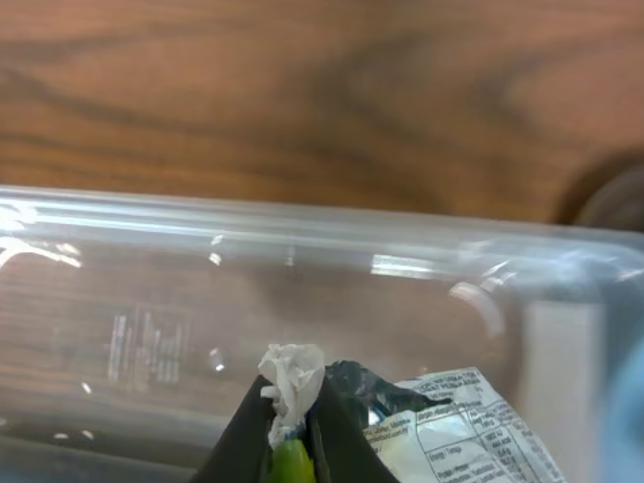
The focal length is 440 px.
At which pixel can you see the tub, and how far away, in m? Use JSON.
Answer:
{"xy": [122, 335], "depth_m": 0.231}

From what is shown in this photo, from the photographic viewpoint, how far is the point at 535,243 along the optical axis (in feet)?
0.750

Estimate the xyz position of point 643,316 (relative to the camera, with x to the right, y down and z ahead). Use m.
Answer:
(0.155, 0.036, 0.223)

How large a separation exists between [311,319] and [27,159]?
0.631ft

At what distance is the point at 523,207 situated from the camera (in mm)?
231

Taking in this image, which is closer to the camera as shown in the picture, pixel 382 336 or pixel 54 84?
pixel 382 336

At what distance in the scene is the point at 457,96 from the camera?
0.239m

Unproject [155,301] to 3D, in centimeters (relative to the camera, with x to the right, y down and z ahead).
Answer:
(-9.1, 3.3, 23.3)

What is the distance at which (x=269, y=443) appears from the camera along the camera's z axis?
71 mm

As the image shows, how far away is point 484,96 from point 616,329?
13.3 centimetres

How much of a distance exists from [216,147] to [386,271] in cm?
11.5

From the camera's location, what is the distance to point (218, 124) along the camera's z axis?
0.244 metres

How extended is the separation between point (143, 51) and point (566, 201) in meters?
0.247

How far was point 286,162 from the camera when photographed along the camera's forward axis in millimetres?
240

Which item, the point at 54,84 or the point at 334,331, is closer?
the point at 334,331

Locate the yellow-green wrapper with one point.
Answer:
[466, 429]

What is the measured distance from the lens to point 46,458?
0.225 meters

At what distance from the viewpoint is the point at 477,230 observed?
23.1 cm
